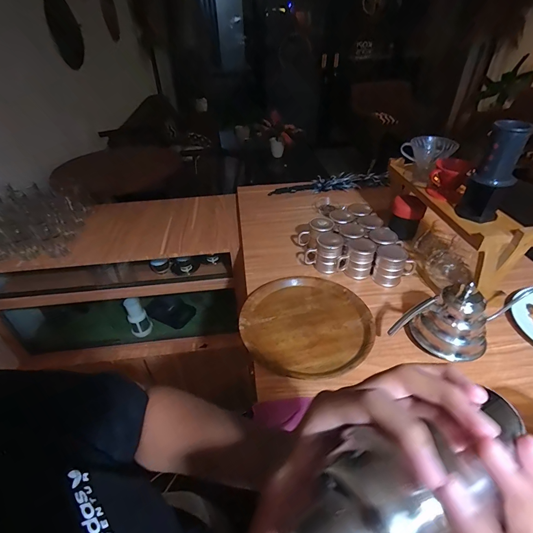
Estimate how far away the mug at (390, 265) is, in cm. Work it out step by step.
Endpoints: (373, 267), (415, 267)
Real size: about 11.1 cm
Size in the image = 415 - 373 = 42 px
Focal length: about 320 px
Depth = focal length * real size / size in the image = 320 * 11.1 / 42 = 84.6 cm
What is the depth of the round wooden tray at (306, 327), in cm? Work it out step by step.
Endpoints: (239, 327), (375, 327)
Real size: about 31.5 cm
Size in the image = 375 - 239 = 136 px
Depth = focal length * real size / size in the image = 320 * 31.5 / 136 = 74.1 cm
